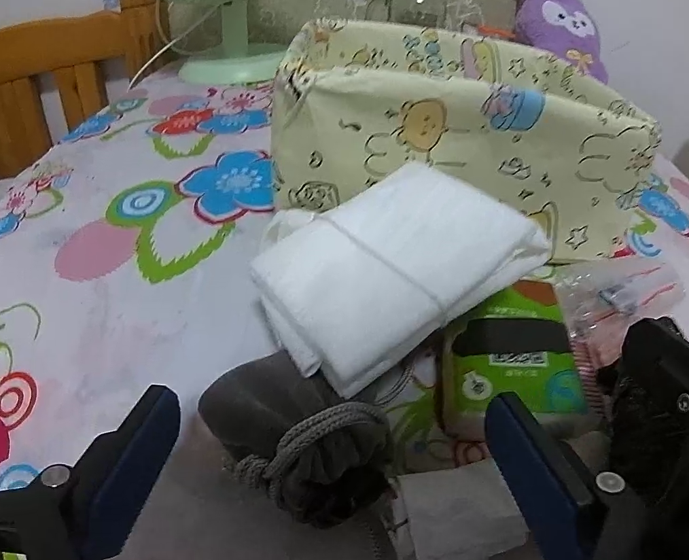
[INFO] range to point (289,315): 12.6 centimetres
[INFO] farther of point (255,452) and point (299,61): Point (299,61)
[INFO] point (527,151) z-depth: 17.1 centimetres
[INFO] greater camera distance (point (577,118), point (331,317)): Point (577,118)
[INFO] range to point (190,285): 19.8 centimetres
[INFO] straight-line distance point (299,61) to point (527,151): 10.7 centimetres
